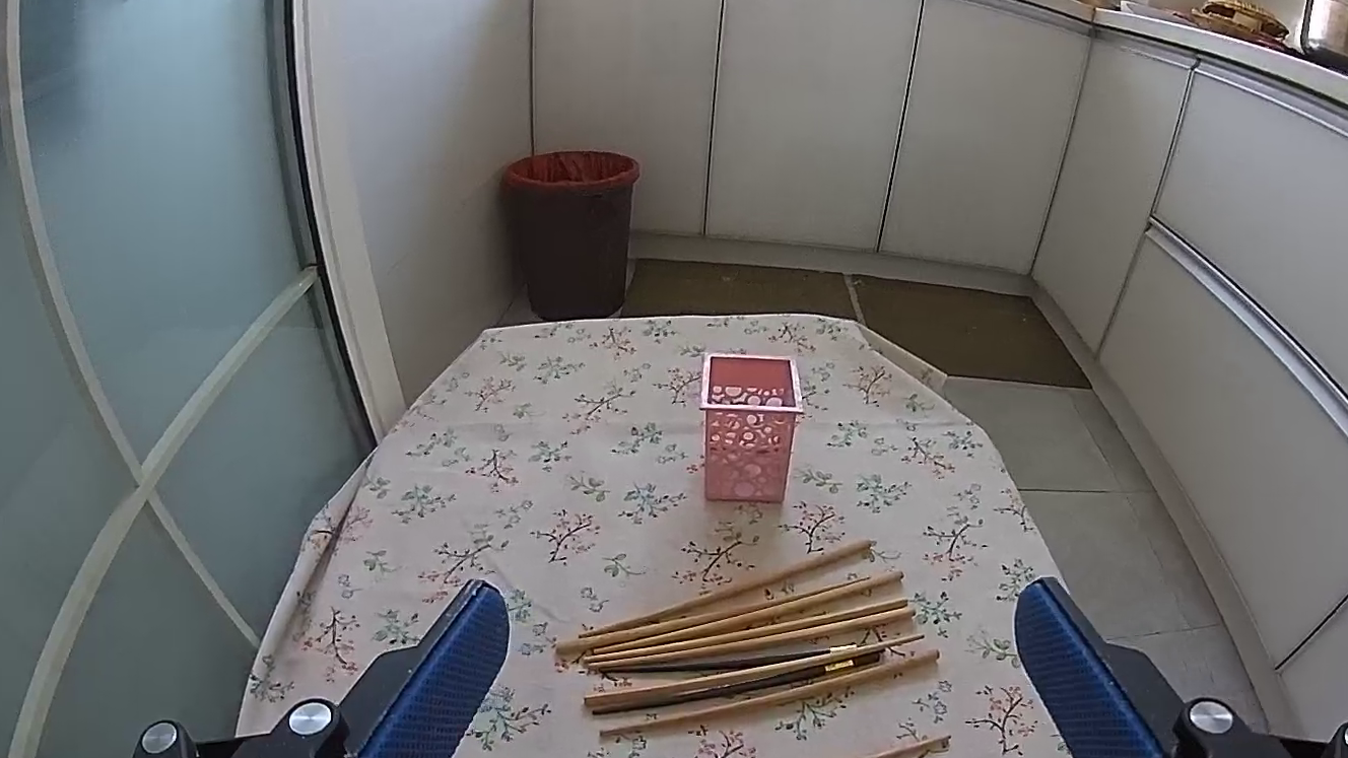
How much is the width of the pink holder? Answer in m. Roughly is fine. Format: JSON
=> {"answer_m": 0.07}
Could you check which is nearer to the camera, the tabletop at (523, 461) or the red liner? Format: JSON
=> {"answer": "tabletop"}
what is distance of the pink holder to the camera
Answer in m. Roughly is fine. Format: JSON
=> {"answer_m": 0.49}
